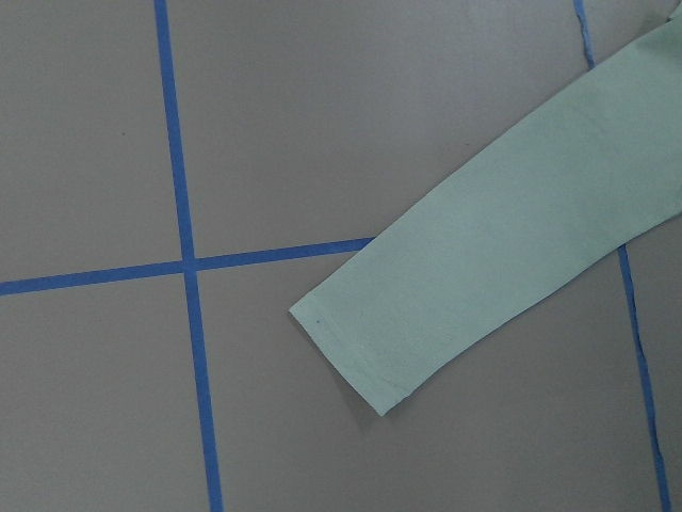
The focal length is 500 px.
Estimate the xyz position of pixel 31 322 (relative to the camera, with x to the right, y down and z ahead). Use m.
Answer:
(-0.236, 0.048, 0.376)

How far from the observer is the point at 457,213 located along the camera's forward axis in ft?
1.463

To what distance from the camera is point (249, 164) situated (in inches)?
16.47

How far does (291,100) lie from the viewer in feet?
1.412

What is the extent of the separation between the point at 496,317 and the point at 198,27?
0.361 meters

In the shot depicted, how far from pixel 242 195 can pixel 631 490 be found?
44.0 cm

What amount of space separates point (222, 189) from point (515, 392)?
310mm

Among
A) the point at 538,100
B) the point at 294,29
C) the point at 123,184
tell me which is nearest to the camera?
the point at 123,184

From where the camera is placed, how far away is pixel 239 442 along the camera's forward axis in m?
0.395

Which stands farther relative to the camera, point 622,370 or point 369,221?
point 622,370

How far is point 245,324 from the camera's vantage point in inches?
15.93

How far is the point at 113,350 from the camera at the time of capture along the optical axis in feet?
1.261

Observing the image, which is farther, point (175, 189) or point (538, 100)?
point (538, 100)

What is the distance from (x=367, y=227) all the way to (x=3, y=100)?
30.7cm

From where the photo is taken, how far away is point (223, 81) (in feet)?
1.381

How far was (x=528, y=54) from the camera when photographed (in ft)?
1.567

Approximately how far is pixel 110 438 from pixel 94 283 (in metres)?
0.120

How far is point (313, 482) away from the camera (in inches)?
15.82

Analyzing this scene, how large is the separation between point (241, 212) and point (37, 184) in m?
0.158

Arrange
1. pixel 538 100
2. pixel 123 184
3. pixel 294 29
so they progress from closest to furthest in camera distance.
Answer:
pixel 123 184
pixel 294 29
pixel 538 100

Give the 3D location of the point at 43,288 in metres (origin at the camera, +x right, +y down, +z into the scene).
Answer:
(-0.229, 0.023, 0.380)

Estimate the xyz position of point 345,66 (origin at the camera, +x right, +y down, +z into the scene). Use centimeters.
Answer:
(0.4, -17.1, 44.2)

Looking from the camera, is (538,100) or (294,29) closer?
(294,29)
